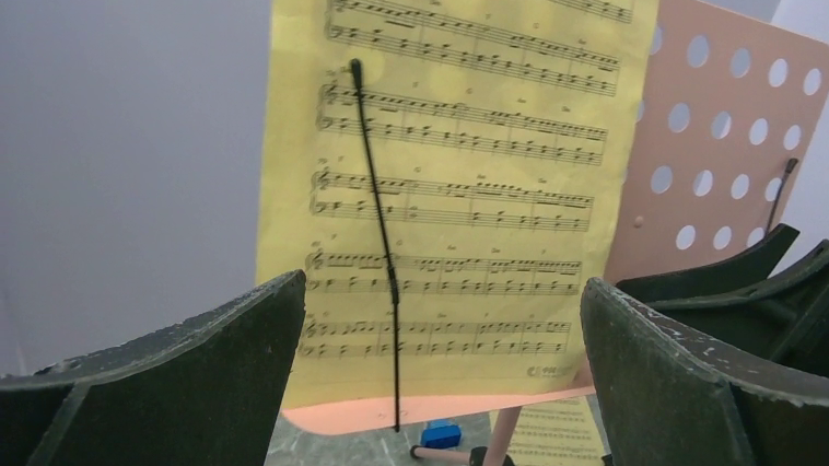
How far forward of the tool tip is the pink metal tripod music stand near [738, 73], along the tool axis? 206 mm
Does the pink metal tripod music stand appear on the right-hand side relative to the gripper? yes
